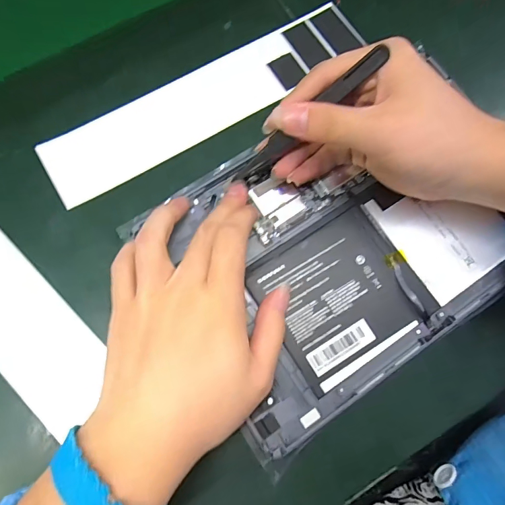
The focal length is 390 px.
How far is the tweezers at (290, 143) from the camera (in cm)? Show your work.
Edges: (235, 181), (389, 49)
Actual size across the line of sight ≈ 12.3 cm
Apparent size = √((389 − 235)² + (181 − 49)²) = 203 px
Depth = focal length × actual size / apparent size = 390 × 12.3 / 203 = 23.6 cm
